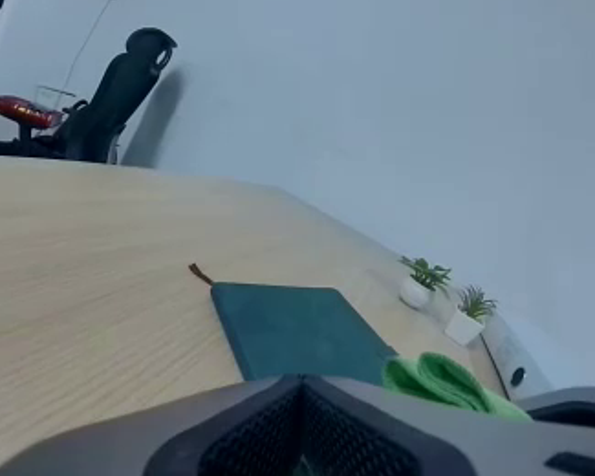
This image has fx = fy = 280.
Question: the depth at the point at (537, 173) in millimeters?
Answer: 702 mm or so.

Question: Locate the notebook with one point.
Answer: (295, 330)

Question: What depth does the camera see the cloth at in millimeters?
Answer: About 108 mm.

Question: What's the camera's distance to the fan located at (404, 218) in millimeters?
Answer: I don't see any fan in this image.

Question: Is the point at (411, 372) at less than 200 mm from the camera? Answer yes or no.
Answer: Yes.

